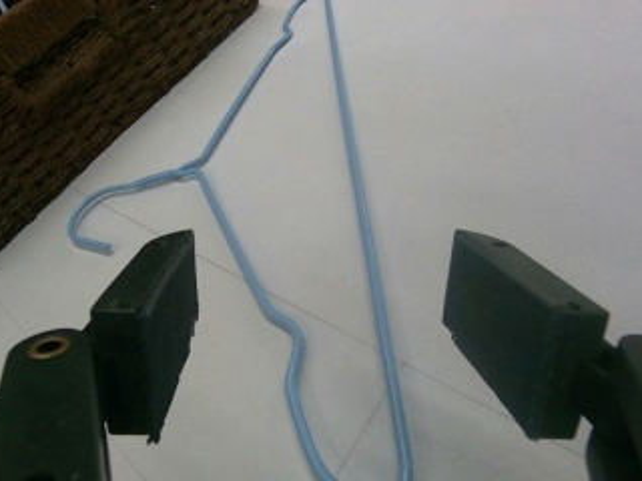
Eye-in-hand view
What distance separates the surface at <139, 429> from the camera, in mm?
73 mm.
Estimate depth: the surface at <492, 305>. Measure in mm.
90 mm.
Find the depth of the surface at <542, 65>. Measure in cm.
23.8 cm.
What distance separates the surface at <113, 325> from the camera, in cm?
6.8 cm.
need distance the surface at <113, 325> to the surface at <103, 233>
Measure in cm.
23.4 cm.
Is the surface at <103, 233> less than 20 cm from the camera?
No.
